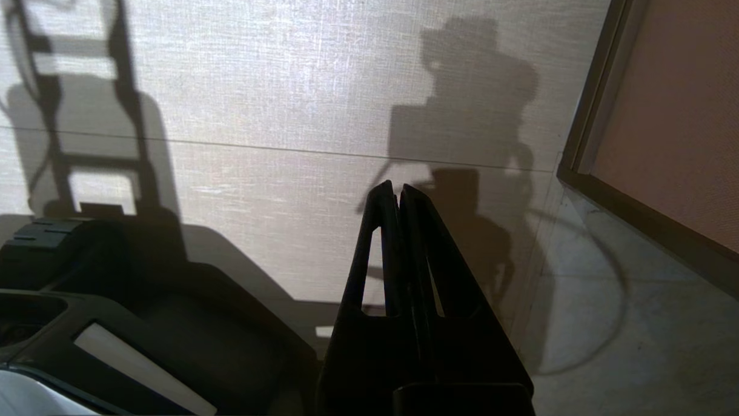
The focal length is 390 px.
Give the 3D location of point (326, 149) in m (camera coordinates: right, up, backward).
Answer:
(-0.046, 0.063, -0.426)

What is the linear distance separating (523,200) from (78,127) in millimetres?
492

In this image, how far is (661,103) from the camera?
306 mm

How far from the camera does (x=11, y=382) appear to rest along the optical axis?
23.5cm

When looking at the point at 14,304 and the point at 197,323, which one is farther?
the point at 197,323

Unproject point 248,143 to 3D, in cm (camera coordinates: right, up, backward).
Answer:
(-13.0, 7.0, -42.6)

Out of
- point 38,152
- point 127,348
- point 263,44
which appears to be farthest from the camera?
point 38,152

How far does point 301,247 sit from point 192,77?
0.216 m

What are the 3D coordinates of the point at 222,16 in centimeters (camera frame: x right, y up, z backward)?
(-14.1, 18.4, -37.9)

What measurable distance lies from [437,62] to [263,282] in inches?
12.78

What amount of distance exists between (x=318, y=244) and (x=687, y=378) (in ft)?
1.806

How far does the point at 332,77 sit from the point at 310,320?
11.86 inches

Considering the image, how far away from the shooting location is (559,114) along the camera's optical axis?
0.406 m

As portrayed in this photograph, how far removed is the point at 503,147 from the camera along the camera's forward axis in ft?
1.377

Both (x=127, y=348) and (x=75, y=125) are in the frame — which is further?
(x=75, y=125)

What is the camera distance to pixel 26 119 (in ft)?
1.376

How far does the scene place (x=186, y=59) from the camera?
394 millimetres

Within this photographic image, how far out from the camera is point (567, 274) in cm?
47.8

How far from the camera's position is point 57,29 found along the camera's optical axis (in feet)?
1.264

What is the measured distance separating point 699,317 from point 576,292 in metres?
0.181

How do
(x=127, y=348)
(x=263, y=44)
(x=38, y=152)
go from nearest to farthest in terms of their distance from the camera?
(x=127, y=348), (x=263, y=44), (x=38, y=152)

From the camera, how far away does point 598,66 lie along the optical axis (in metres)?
0.373

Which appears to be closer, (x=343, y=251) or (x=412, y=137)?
(x=412, y=137)
